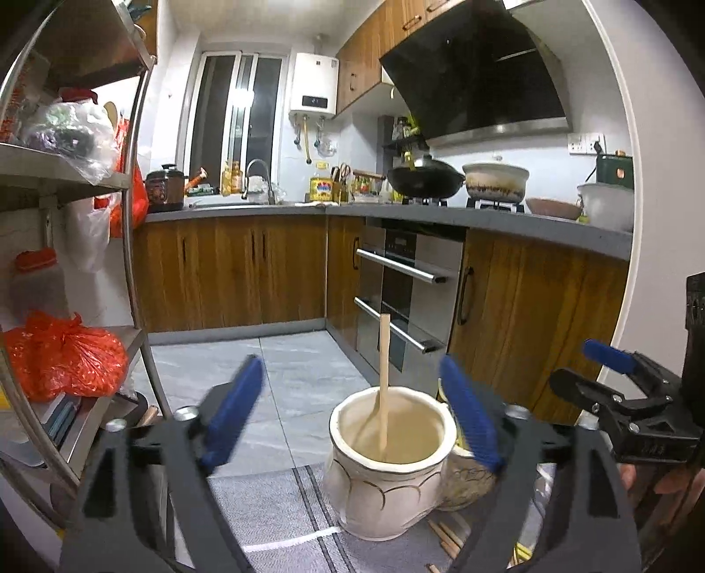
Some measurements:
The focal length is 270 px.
what depth is pixel <313, 504> at
Report lengths in cm. A rough figure will do.
~20 centimeters

How far is it from pixel <121, 301> over to pixel <254, 217>? Report lengths in cm. A rough figure will do.
~89 centimeters

Depth estimate for pixel <313, 398>, please. Report lengths in cm. A rough figure will do.
~111 centimeters

What's the camera depth reading for pixel <298, 254>? Report lengths in cm. A rough figure will do.
~155 centimeters

Is pixel <121, 301> less than 200 centimeters out from the lens? Answer yes or no.
yes

